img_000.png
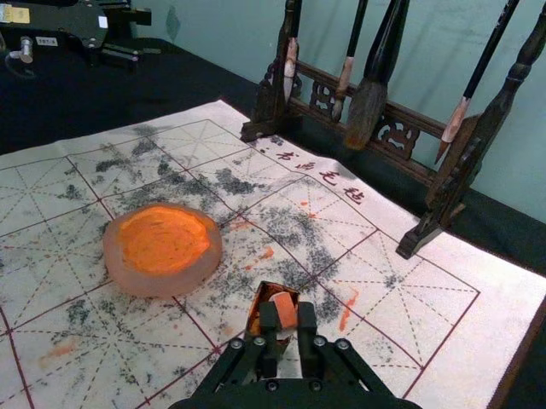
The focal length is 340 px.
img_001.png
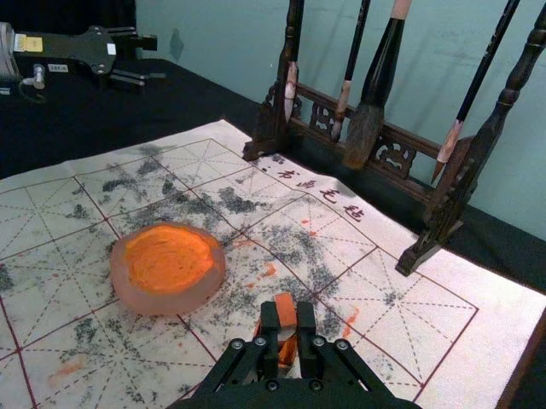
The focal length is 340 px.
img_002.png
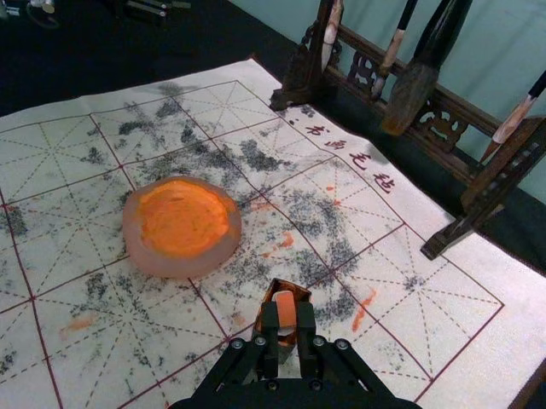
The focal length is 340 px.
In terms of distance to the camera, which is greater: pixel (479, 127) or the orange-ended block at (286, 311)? pixel (479, 127)
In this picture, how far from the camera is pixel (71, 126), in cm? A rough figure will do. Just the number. 36
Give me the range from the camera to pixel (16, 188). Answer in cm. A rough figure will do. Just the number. 30
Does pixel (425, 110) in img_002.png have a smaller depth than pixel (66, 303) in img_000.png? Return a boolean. False
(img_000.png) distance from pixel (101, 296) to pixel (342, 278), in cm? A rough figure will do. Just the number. 19
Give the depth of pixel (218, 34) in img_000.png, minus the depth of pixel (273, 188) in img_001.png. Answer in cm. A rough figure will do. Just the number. 25
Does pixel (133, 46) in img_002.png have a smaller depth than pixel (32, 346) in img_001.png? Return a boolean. False
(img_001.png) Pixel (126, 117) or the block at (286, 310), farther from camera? pixel (126, 117)
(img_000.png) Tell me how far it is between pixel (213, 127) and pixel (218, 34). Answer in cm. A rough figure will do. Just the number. 29
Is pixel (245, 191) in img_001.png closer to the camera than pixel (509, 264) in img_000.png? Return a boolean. False
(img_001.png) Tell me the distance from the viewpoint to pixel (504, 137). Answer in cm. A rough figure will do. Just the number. 37
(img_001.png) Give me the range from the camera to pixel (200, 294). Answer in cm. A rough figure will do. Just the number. 27
